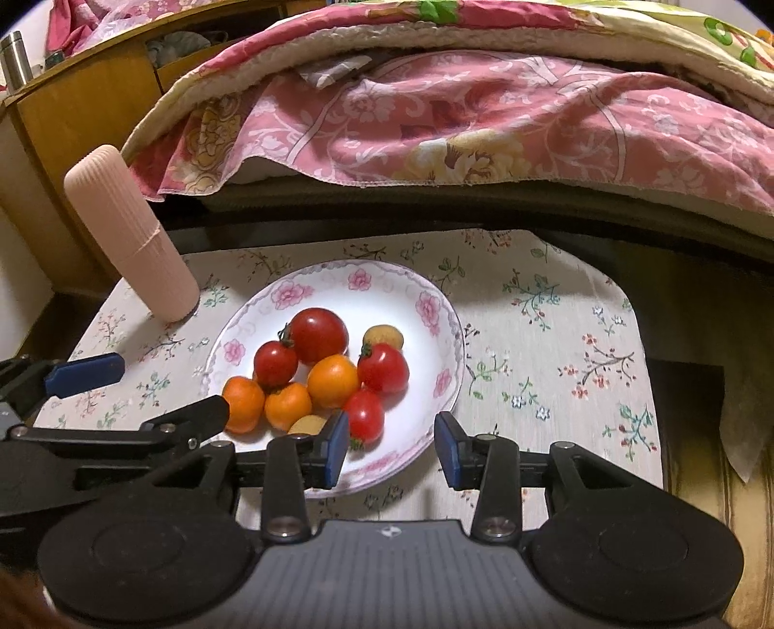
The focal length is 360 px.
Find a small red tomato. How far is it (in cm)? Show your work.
Location: (382, 370)
Endpoints: (357, 368), (408, 368)
Apparent span = 408 - 357 = 51 px
Real span ≈ 3.1 cm
Depth = focal length * real span / apparent span = 360 * 3.1 / 51 = 21.9 cm
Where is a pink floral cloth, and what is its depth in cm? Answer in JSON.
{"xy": [453, 116], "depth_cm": 21.6}
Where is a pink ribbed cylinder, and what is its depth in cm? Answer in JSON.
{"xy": [100, 188], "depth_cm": 19.5}
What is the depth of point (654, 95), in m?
0.173
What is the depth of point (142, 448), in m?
0.099
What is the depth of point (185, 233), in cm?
33.1
